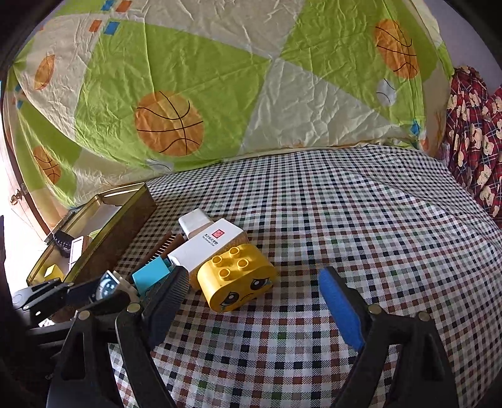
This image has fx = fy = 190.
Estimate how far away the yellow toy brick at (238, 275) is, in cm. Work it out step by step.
True size: about 5.7 cm
Edge pixels: (203, 293), (268, 260)
Size in pixels = sqrt((268 - 203)^2 + (293 - 260)^2) = 73 px
Depth = focal length * true size / size in pixels = 190 * 5.7 / 73 = 14.8 cm
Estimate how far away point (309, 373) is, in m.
0.10
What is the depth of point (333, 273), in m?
0.10
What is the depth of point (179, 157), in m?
0.39
